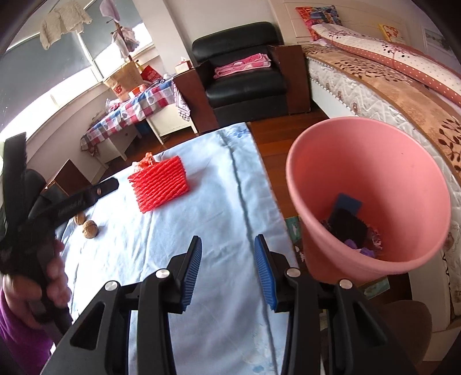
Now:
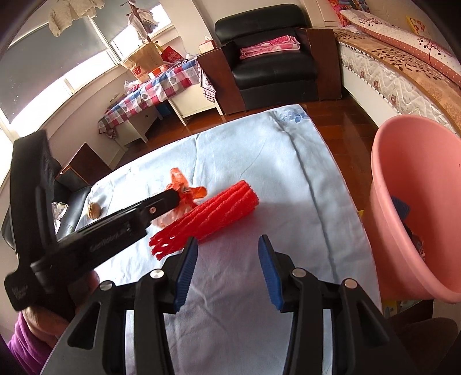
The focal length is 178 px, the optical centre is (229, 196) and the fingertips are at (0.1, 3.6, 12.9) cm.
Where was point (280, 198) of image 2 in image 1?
[217, 195]
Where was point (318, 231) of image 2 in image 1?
[242, 216]
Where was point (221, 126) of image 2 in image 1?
[182, 144]
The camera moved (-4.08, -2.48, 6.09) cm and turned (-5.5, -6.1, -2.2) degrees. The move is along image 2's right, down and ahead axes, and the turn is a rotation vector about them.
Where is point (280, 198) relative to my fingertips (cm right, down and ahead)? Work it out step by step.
Same point in image 1: (217, 195)
Lens distortion: small
Without the rotation = (217, 195) rotated by (5.5, 6.1, 2.2) degrees = (236, 178)
Disparity in x = 236 - 280 = -44 px
Pixels from centre = 236 - 229 = 7 px
Depth = (focal length * move right - pixels from centre * move ahead) / disparity = (178 * (-4.08) - 7 * 6.09) / (-44) = (-726.24 - 42.63) / (-44) = -768.87 / (-44) = 17.5 cm
Right of the camera ~ 5.2 cm
Down from the camera ~ 0.2 cm
From the fingertips = (right, down, depth) - fingertips = (5.2, 0.2, 17.5) - (0.1, 3.6, 12.9) = (5.1, -3.4, 4.6) cm
Is that point where the fingertips would close? no
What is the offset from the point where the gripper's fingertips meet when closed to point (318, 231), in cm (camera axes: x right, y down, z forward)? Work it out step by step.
Same point in image 1: (242, 216)
Lens distortion: too large to triangulate
Depth by eye ~ 13.5 cm
Right of the camera ~ 7.6 cm
Down from the camera ~ 3.0 cm
From the fingertips = (right, down, depth) - fingertips = (7.6, 3.0, 13.5) - (0.1, 3.6, 12.9) = (7.5, -0.6, 0.6) cm
Is that point where the fingertips would close? no
